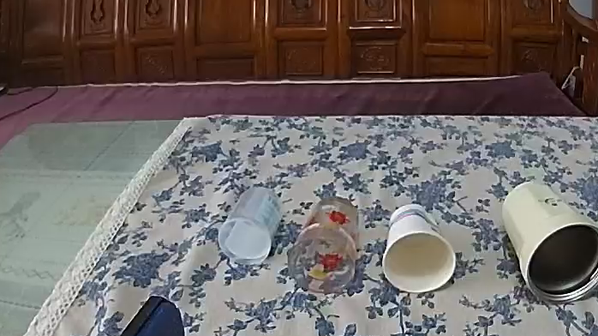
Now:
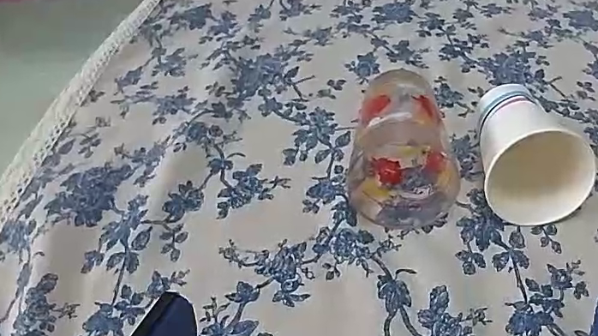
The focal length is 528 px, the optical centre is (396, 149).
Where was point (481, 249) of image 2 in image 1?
[381, 305]
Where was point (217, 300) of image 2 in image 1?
[222, 328]
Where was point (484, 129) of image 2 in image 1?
[389, 234]
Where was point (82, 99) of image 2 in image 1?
[130, 208]
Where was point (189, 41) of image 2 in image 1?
[205, 171]
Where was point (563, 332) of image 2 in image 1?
out of view
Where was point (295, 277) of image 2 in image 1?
[268, 317]
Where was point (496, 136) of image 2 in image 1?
[389, 238]
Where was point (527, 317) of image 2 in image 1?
out of view
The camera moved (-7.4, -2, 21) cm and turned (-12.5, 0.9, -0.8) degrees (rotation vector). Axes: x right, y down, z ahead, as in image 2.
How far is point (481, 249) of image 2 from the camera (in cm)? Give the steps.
Same point in image 1: (381, 305)
Lens distortion: small
With the camera's turn undone = (381, 305) rotated by (12.5, -0.9, 0.8) degrees = (372, 185)
Disparity in x = 372 - 481 = -109 px
Pixels from centre = 372 - 396 = -24 px
Depth = (focal length * move right - pixels from centre * move ahead) / disparity = (528 * (-7.4) - (-24) * 21) / (-109) = (-3907.2 - (-504)) / (-109) = -3403.2 / (-109) = 31.2 cm
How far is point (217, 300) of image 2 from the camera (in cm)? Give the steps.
Same point in image 1: (222, 328)
Lens distortion: too large to triangulate
Estimated depth: about 26.9 cm
